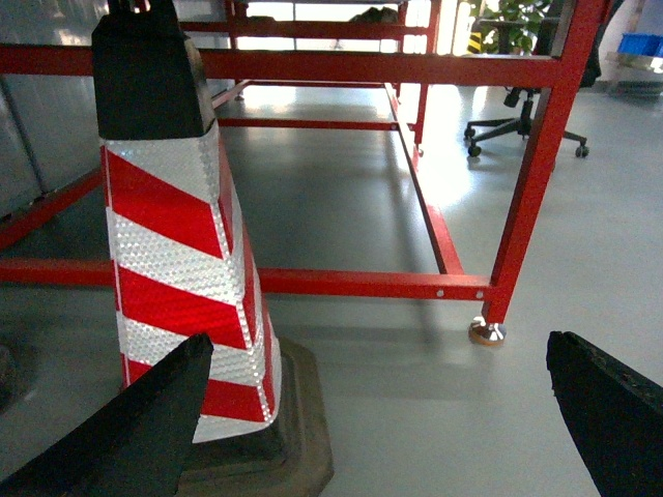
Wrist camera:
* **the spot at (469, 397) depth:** 31.1 inches
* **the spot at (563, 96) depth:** 24.3 inches
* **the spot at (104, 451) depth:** 2.5 inches
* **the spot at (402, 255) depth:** 49.1 inches
